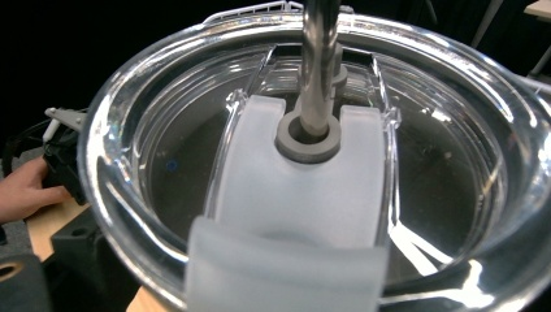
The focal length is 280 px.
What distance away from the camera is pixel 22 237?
3.393 feet

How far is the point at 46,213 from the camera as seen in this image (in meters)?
0.410

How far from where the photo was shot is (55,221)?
0.402m

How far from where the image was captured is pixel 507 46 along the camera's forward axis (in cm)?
163.2

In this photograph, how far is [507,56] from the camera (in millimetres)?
1657

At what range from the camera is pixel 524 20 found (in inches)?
60.19

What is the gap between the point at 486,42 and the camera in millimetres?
1681

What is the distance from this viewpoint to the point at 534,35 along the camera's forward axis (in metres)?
1.538

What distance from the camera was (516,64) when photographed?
1650mm
